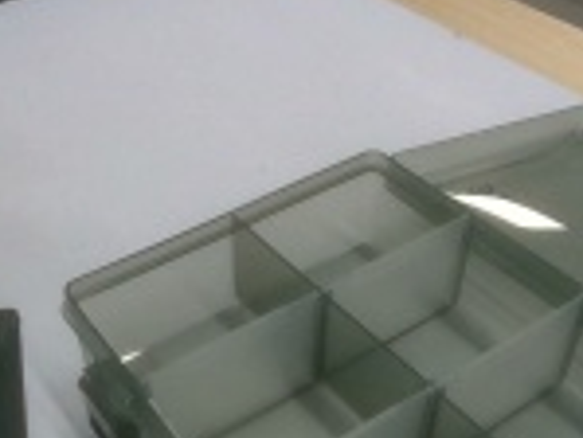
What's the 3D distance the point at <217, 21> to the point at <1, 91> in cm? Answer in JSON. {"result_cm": 13.2}
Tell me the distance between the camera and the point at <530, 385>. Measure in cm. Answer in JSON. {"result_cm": 26.6}
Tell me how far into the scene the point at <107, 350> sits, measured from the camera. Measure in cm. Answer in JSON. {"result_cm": 23.7}
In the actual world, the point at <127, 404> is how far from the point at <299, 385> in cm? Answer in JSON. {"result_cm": 6.6}
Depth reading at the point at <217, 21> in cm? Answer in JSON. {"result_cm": 49.8}
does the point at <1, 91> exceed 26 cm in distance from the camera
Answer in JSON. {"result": true}
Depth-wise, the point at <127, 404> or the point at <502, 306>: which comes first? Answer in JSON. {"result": "point at <127, 404>"}
